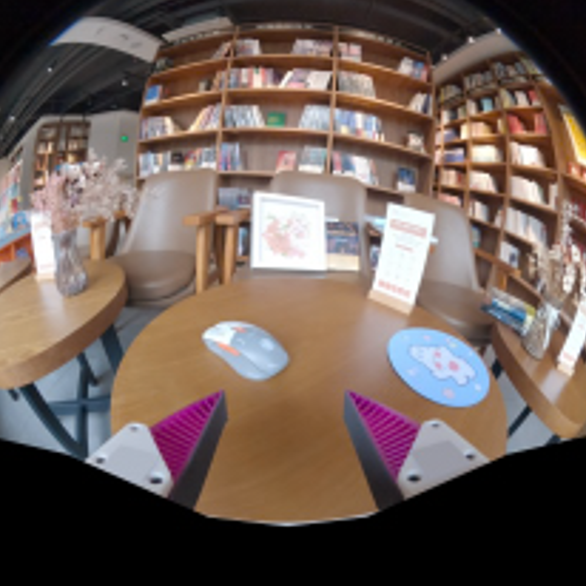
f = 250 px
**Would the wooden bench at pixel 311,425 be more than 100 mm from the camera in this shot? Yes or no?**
yes

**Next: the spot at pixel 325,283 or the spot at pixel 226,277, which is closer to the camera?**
spot at pixel 325,283

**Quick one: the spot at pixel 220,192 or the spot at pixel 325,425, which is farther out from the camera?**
spot at pixel 220,192

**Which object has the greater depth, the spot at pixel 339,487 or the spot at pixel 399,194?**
spot at pixel 399,194

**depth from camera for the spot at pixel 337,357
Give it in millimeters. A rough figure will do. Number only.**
351

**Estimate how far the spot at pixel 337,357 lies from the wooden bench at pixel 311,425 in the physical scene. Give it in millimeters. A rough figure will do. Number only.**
131

